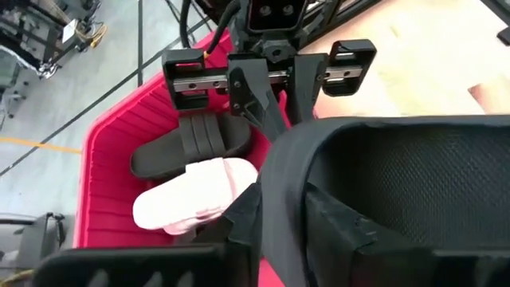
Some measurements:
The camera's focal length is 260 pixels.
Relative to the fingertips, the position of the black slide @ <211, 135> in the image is higher.
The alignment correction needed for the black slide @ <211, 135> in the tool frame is 9.8 centimeters to the left and 9.4 centimeters down.
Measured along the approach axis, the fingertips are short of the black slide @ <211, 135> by 37.3 centimeters.
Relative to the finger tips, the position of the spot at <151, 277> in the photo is lower.
